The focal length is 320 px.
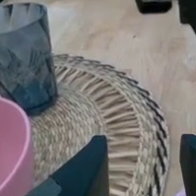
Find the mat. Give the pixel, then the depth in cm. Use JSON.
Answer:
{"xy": [110, 107], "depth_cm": 38.5}

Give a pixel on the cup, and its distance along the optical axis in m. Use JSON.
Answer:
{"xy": [17, 52], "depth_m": 0.334}

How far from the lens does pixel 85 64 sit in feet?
1.53

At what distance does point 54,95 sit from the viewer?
1.316ft

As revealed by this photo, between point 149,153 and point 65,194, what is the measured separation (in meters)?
0.26

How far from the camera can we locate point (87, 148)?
95 millimetres

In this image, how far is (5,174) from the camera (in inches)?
12.05

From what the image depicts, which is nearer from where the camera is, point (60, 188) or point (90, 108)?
point (60, 188)

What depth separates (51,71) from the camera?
0.38 m

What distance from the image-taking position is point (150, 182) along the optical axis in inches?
11.56

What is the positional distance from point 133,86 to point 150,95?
0.03 metres

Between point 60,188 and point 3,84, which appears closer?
point 60,188

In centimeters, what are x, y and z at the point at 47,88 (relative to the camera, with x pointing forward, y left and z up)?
(38.1, 5.9, 1.2)

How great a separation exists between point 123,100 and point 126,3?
30.0cm

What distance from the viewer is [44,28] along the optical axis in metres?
0.34

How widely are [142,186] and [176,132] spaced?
8.1 centimetres

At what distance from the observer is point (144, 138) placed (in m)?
0.34

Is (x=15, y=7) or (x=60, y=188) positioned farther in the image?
(x=15, y=7)

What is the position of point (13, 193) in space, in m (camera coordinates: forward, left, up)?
(0.232, 0.060, -0.068)
